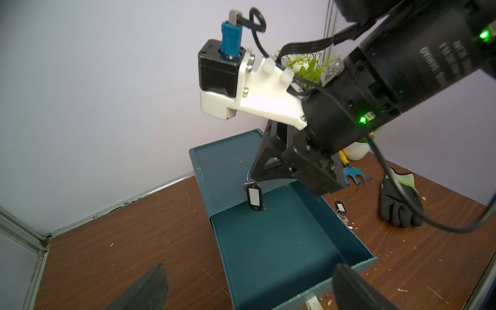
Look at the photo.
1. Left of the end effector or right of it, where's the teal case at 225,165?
left
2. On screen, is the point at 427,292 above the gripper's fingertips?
no
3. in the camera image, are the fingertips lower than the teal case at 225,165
yes
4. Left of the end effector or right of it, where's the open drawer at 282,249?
right
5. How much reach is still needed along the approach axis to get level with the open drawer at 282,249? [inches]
5.5
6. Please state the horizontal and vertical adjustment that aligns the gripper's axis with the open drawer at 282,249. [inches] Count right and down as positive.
(2.2, 6.1)
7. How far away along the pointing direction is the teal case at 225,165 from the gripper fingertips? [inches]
9.4
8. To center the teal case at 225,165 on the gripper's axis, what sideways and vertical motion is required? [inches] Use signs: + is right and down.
(-1.7, 2.4)
